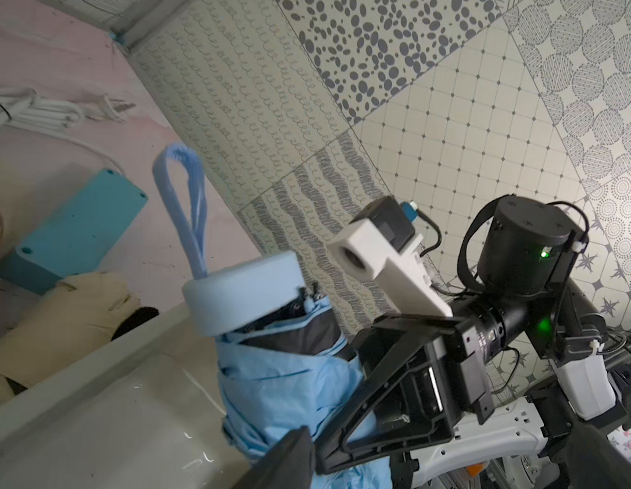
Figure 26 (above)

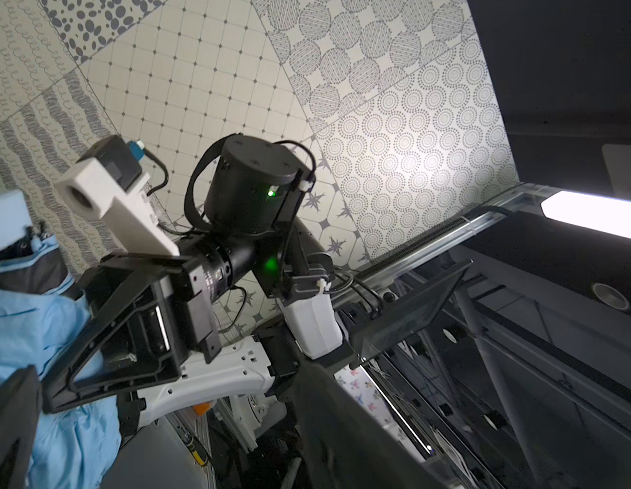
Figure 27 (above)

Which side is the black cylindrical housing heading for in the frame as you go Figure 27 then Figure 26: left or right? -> right
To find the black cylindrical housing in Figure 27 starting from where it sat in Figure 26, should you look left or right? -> left
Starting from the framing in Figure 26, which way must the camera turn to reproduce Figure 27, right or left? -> right
